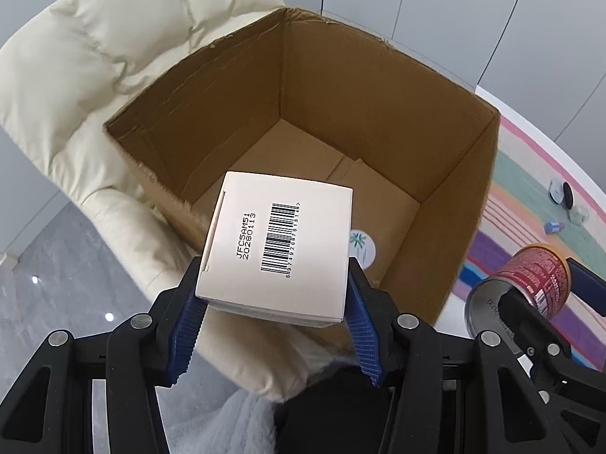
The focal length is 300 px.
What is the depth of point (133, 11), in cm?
34.1
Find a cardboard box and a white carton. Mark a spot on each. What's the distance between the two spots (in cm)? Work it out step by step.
Cardboard box: at (299, 94), depth ≈ 43.7 cm
White carton: at (275, 256), depth ≈ 9.7 cm
Gap across the image ≈ 17.4 cm
Depth gap = 43.7 - 9.7 = 34.0 cm
Straight-line distance = sqrt(gap across the image^2 + depth gap^2) = sqrt(17.4^2 + 34.0^2) = 38.2 cm
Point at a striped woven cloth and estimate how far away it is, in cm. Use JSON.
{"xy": [518, 209], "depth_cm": 37.0}
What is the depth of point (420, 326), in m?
0.072
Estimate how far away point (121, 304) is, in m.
0.746
